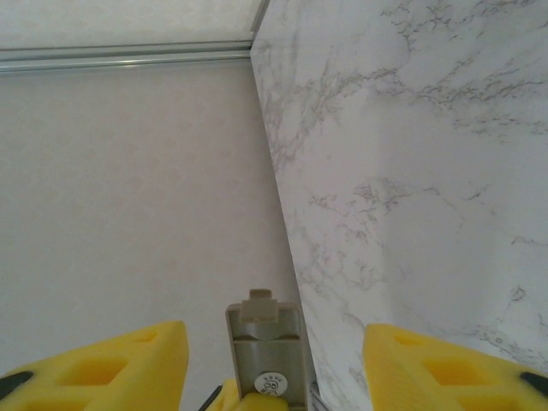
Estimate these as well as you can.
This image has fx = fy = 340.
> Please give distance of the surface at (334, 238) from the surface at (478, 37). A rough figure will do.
Approx. 30 centimetres
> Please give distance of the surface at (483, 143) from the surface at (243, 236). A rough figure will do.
Approx. 52 centimetres
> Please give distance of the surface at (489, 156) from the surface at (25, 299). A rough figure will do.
Approx. 70 centimetres
